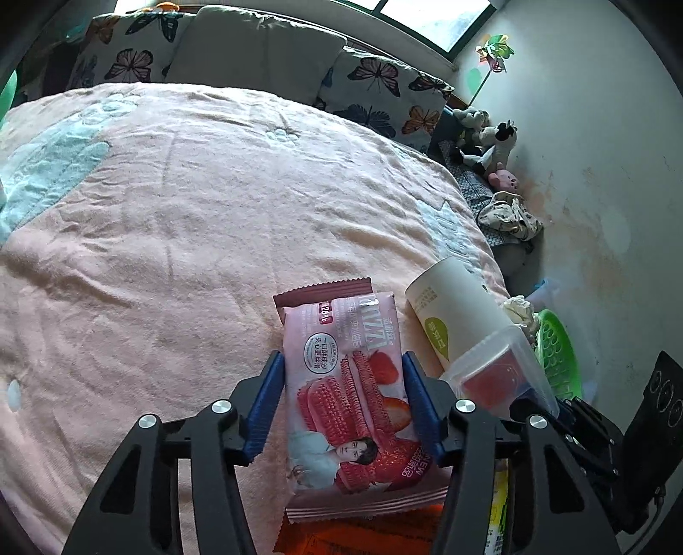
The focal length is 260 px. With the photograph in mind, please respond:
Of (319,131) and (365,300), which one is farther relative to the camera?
(319,131)

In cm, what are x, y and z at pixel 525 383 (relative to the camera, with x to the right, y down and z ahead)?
(12.5, 6.2, 13.7)

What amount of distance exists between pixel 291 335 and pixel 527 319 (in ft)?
0.645

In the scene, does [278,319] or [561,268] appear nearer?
[278,319]

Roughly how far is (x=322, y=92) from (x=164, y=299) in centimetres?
97.7

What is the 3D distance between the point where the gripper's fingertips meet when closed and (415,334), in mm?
96

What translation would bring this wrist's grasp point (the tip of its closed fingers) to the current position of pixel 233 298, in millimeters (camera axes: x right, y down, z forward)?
(-66, -30, 22)

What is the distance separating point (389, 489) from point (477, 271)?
0.990ft

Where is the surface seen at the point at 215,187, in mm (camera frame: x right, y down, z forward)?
(-103, -85, 188)

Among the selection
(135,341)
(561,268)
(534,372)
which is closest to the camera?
(135,341)

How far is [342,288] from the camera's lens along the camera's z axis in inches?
5.33

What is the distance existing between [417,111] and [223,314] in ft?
3.710

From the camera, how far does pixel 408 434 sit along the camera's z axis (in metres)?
0.089

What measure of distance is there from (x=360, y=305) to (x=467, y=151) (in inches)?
53.13

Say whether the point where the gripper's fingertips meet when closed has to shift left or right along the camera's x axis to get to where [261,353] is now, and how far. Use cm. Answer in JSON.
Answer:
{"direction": "left", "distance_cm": 4.5}

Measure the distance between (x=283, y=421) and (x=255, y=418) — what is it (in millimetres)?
64

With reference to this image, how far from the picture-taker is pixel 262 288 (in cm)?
16.5

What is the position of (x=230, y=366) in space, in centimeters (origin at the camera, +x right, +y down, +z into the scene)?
(-6.1, 4.2, 13.2)

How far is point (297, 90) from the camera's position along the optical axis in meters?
0.730

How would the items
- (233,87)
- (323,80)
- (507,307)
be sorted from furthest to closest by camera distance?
(323,80) > (233,87) > (507,307)

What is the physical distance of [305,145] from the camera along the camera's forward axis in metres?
0.276

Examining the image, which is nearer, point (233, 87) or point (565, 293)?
point (233, 87)

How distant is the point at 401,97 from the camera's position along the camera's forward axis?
2.692 feet

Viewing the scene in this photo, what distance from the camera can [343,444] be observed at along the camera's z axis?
0.292ft

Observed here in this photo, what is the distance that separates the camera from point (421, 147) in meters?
1.024

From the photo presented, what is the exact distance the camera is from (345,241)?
223mm

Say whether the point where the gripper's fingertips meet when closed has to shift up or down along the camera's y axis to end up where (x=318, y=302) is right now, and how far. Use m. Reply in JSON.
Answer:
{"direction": "up", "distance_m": 0.029}
